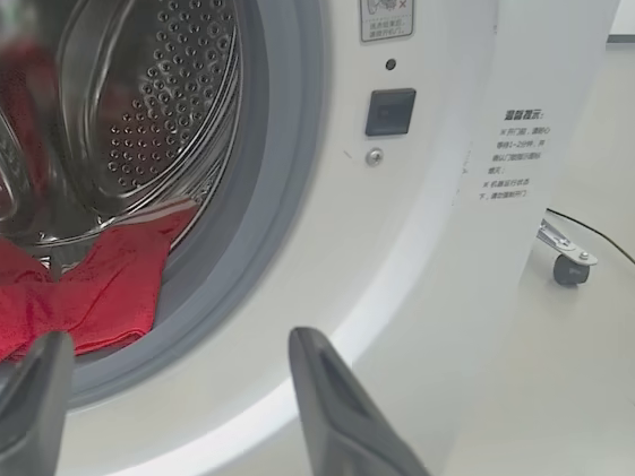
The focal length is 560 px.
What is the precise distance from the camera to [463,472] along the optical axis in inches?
26.15

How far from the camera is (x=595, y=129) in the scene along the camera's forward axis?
1.78 m

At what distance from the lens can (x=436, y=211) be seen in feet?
0.95

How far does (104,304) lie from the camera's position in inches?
11.88

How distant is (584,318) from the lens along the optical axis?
97.5cm

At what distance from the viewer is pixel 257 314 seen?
0.987 feet

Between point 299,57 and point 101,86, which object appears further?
point 101,86

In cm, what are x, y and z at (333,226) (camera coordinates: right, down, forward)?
(0.7, -0.4, 28.9)

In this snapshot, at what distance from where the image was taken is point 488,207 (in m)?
0.29

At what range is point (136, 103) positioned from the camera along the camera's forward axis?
521mm

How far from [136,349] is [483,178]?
7.44 inches

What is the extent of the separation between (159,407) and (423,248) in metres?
0.17

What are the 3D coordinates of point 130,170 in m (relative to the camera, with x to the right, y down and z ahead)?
(-0.189, -0.069, 0.550)

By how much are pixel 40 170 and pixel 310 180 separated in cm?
36.9

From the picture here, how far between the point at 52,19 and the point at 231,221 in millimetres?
304

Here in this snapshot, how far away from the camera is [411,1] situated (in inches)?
9.59

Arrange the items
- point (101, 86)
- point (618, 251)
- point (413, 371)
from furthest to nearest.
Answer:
point (618, 251) → point (101, 86) → point (413, 371)

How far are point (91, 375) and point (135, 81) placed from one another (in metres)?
0.33

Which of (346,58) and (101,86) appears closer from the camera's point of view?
(346,58)

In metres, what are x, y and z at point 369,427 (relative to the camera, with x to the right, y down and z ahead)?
(0.007, 0.026, 0.079)

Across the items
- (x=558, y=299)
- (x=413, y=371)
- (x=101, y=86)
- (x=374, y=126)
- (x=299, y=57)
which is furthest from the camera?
(x=558, y=299)

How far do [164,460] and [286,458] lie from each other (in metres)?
0.07

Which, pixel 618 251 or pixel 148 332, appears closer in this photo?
pixel 148 332
